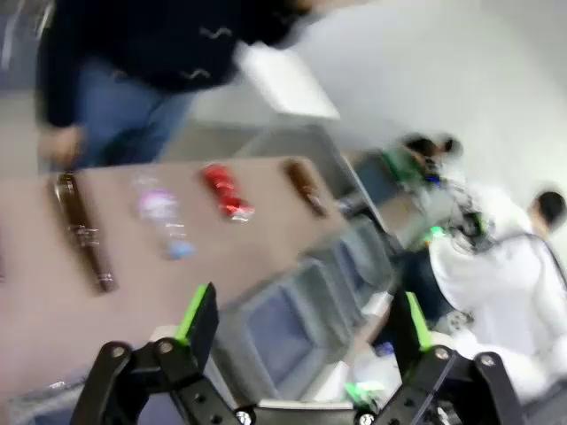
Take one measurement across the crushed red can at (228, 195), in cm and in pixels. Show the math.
True size: about 14.6 cm
Opposite edges: (208, 164), (244, 220)
Size in pixels = sqrt((244 - 208)^2 + (220 - 164)^2) = 67 px
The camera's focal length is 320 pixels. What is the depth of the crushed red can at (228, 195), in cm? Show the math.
Depth = focal length * true size / size in pixels = 320 * 14.6 / 67 = 69.7 cm
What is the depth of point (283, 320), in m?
0.66
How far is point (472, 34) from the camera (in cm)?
221.5
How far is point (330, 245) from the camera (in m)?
0.75
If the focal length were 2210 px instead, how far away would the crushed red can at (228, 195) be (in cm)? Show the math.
Depth = focal length * true size / size in pixels = 2210 * 14.6 / 67 = 481.6 cm
